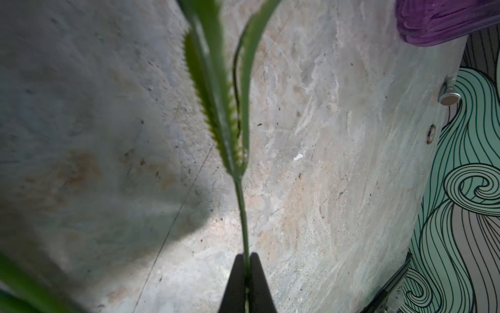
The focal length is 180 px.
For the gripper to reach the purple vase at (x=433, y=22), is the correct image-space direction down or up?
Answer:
up
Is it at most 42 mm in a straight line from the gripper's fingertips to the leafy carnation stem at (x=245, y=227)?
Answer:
yes
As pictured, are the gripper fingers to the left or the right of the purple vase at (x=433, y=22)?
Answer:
left
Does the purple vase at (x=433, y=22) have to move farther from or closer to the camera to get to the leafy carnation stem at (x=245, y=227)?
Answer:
closer
